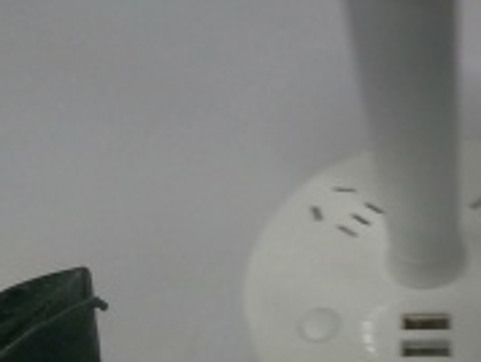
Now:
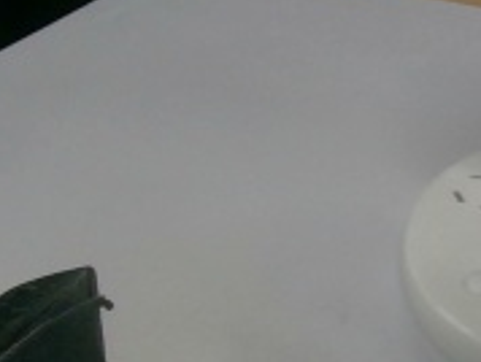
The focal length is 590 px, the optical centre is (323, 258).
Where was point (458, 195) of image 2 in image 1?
[316, 212]
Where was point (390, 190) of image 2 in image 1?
[268, 195]
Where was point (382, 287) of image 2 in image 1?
[238, 314]
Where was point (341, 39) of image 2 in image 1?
[247, 15]
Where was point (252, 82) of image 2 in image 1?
[145, 64]
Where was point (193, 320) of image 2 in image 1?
hidden
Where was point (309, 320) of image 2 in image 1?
[154, 352]
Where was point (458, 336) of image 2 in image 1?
out of view
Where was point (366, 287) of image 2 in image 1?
[221, 314]
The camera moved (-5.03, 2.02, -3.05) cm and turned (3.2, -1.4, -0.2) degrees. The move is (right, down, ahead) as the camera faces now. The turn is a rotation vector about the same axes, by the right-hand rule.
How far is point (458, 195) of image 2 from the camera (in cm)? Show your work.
Match in image 1: (316, 212)
Lens distortion: small
Corrected for the turn = (316, 212) rotated by (-3.2, 1.4, 0.2) degrees = (331, 245)
Shift in x = 331 - 458 = -127 px
Pixels from centre = 331 - 323 = 8 px
Depth = (focal length · move right - pixels from centre · move ahead) / shift = (590 · (-5.03) - 8 · (-3.05)) / (-127) = (-2967.7 - (-24.4)) / (-127) = -2943.3 / (-127) = 23.2 cm
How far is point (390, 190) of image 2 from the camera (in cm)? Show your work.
Match in image 1: (268, 195)
Lens distortion: small
Corrected for the turn = (268, 195) rotated by (-3.2, 1.4, 0.2) degrees = (283, 228)
Shift in x = 283 - 390 = -107 px
Pixels from centre = 283 - 323 = -40 px
Depth = (focal length · move right - pixels from centre · move ahead) / shift = (590 · (-5.03) - (-40) · (-3.05)) / (-107) = (-2967.7 - 122) / (-107) = -3089.7 / (-107) = 28.9 cm
